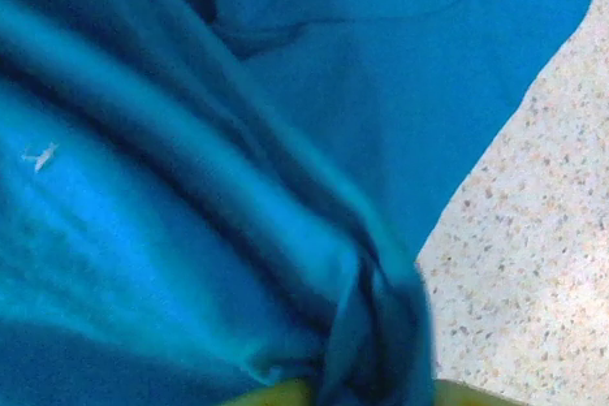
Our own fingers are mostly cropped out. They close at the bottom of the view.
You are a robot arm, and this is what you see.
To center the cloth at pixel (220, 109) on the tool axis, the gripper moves 3.2 cm to the left and 4.4 cm up.
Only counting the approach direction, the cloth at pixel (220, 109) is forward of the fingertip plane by 4.2 cm.
